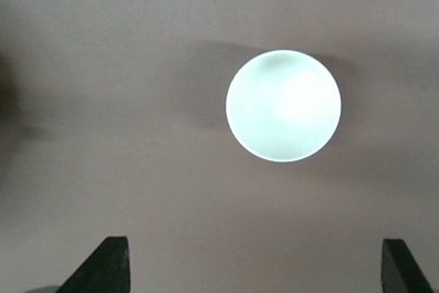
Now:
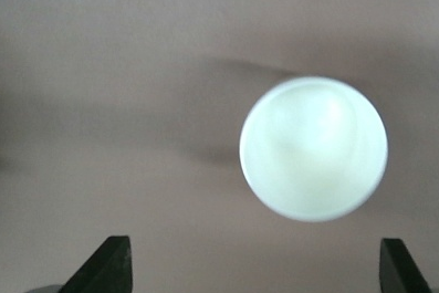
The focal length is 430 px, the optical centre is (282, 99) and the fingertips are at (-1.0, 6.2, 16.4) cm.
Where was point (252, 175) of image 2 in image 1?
[241, 136]
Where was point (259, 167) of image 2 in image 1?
[245, 129]
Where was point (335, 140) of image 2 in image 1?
[309, 108]
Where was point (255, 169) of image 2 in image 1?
[243, 131]
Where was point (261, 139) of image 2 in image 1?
[245, 105]
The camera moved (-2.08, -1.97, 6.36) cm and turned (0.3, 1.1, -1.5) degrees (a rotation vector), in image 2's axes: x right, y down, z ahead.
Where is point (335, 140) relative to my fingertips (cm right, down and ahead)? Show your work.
In image 1: (309, 108)
Lens distortion: small
Without the rotation = (309, 108) rotated by (-0.3, -1.1, 1.5) degrees = (300, 111)
Disparity in x = 300 - 335 = -35 px
Pixels from centre = 300 - 282 = 18 px
Depth = (focal length × move right - pixels from centre × move ahead) / disparity = (430 × (-2.08) - 18 × 6.36) / (-35) = (-894.4 - 114.48) / (-35) = -1008.88 / (-35) = 28.8 cm
Right of the camera = (x - centre x) × depth / focal length = (335 - 282) × 28.8 / 430 = 3.5 cm
Down from the camera = (y - centre y) × depth / focal length = (140 - 99) × 28.8 / 430 = 2.7 cm
From the fingertips = (right, down, depth) - fingertips = (3.5, 2.7, 28.8) - (-1.0, 6.2, 16.4) = (4.5, -3.5, 12.4) cm
Would closing now pinch that exact spot? no
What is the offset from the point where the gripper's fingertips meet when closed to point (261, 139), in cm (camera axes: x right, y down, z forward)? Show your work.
In image 1: (245, 105)
Lens distortion: small
Without the rotation = (245, 105) rotated by (-0.3, -1.1, 1.5) degrees = (236, 106)
Disparity in y = 106 - 139 = -33 px
Pixels from centre = 106 - 99 = 7 px
Depth = (focal length × move down - pixels from centre × move ahead) / disparity = (430 × (-1.97) - 7 × 6.36) / (-33) = (-847.1 - 44.52) / (-33) = -891.62 / (-33) = 27.0 cm
Right of the camera = (x - centre x) × depth / focal length = (261 - 282) × 27.0 / 430 = -1.3 cm
Down from the camera = (y - centre y) × depth / focal length = (139 - 99) × 27.0 / 430 = 2.5 cm
From the fingertips = (right, down, depth) - fingertips = (-1.3, 2.5, 27.0) - (-1.0, 6.2, 16.4) = (-0.3, -3.7, 10.6) cm
Would closing now pinch that exact spot? no
